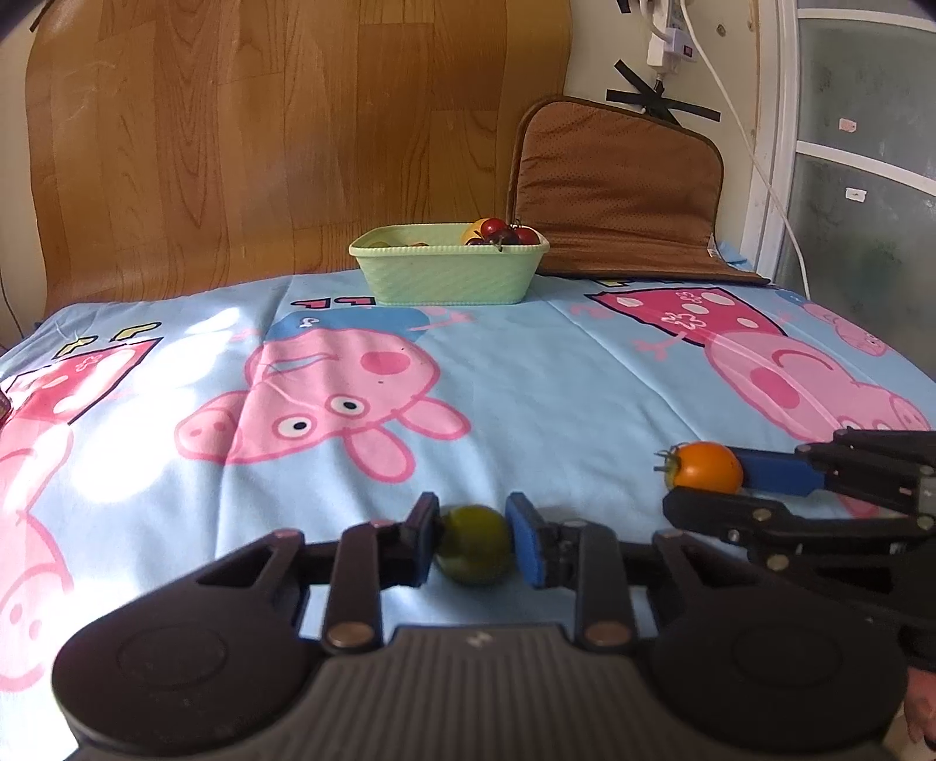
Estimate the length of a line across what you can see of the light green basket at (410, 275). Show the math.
True size ≈ 14.9 cm
Edges: (359, 265), (538, 263)
Size in the image = √((538 − 359)² + (265 − 263)²) = 179 px
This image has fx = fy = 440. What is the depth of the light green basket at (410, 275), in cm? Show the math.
Distance = focal length × true size / size in the image = 440 × 14.9 / 179 = 36.6 cm
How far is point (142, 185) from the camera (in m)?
0.38
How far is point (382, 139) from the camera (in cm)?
45.0
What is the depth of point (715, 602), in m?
0.06
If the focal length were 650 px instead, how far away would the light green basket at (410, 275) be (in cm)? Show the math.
Distance = focal length × true size / size in the image = 650 × 14.9 / 179 = 54.1 cm
